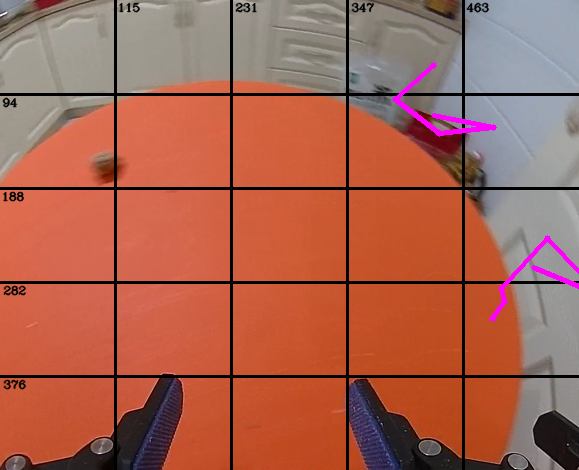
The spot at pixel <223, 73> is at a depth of 1467 mm.
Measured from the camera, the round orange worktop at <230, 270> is 234 mm away.
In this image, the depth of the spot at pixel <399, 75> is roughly 1298 mm.
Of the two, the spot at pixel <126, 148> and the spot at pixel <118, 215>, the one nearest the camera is the spot at pixel <118, 215>.
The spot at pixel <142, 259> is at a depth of 230 mm.
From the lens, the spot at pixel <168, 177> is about 291 mm away.
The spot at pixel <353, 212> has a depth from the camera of 290 mm.
